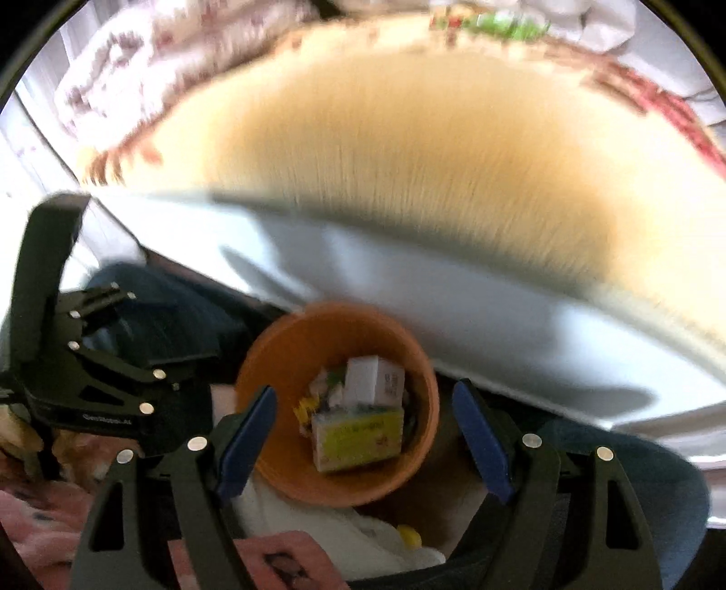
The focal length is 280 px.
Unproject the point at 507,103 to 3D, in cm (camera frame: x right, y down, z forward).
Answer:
(5.9, -8.9, 8.0)

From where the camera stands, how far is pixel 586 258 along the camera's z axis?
0.09m

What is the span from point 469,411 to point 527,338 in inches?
6.92

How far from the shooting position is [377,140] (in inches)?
4.11

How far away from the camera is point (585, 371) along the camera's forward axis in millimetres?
223

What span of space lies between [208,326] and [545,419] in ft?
1.73

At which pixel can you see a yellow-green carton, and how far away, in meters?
(358, 435), 0.341 meters

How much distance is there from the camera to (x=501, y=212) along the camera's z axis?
0.10 m

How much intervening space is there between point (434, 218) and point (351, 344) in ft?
1.01

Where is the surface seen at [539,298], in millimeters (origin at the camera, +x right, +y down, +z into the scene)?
(121, -11, 167)

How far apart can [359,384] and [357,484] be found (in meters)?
0.14

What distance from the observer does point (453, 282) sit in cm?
20.8

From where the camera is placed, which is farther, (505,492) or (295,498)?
(295,498)

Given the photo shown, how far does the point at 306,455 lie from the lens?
38.1cm

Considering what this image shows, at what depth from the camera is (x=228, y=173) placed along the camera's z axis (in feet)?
0.49

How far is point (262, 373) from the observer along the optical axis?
1.141 feet

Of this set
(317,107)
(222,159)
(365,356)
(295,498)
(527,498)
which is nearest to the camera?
(527,498)

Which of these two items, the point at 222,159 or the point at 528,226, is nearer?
the point at 528,226

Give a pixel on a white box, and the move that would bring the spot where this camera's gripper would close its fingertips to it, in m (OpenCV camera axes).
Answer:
[363,376], offset (-0.004, 0.046, 0.239)

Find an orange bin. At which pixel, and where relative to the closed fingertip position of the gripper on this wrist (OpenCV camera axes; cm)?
(282, 358), offset (-11.6, 2.3, 24.1)
